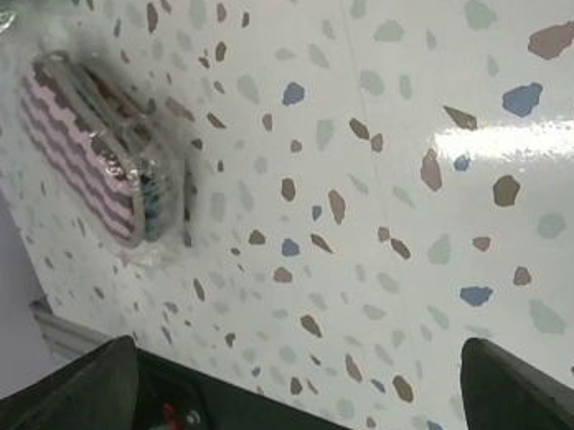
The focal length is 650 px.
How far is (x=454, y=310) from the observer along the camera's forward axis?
336 millimetres

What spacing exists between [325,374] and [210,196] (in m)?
0.149

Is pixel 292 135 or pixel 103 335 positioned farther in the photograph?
pixel 103 335

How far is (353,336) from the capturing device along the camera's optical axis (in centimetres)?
40.5

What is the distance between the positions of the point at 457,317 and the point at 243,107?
0.177 meters

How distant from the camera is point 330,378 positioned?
441 mm

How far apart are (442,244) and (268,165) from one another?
127 mm

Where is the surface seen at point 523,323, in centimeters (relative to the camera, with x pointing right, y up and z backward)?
(11.4, -5.2, -30.7)

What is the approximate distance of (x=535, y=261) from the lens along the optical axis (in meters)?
0.290

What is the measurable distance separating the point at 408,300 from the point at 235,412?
0.263 m

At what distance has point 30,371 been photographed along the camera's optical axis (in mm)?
889

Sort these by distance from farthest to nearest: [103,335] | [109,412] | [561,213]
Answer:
[103,335] > [561,213] > [109,412]

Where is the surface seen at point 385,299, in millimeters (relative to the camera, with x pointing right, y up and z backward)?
(57, -49, -372)

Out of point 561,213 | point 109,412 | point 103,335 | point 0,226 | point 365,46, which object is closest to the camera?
point 109,412

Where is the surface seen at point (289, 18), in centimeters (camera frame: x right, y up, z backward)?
(0.1, 10.1, -34.6)

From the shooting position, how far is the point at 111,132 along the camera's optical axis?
1.436 ft

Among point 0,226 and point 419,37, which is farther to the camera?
point 0,226

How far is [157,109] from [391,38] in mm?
217

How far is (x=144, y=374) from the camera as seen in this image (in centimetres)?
65.8

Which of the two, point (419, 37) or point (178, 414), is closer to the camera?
point (419, 37)

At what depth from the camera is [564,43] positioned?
248mm

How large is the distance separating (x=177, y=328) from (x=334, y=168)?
28.7 cm

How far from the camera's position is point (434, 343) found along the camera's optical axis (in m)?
0.354
